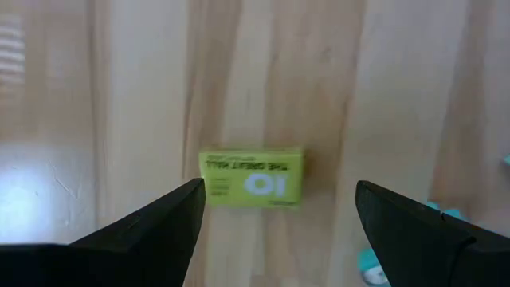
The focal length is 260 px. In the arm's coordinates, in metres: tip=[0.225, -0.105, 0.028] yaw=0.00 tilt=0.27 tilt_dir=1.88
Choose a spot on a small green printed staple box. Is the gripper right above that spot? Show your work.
Small green printed staple box: pixel (251, 178)
Going straight down, the gripper lands at: (280, 183)
Error right in the picture ≈ -0.014 m
Error up in the picture ≈ 0.002 m
Picture right, in the arm's axes = (cos(yaw), sin(yaw)) = (cos(0.00), sin(0.00)) = (1.000, 0.000)
Picture up, in the arm's axes = (-sin(yaw), cos(yaw)) = (0.000, 1.000)
Move = error right × picture right + error up × picture up = -0.014 × (1.000, 0.000) + 0.002 × (0.000, 1.000) = (-0.014, 0.002) m
Goal = tip + move = (0.225, -0.105) + (-0.014, 0.002) = (0.211, -0.103) m
Distance to move = √((-0.014)² + 0.002²) = 0.014 m
Lined up (within 0.02 m)? 0.014 < 0.02, so yes
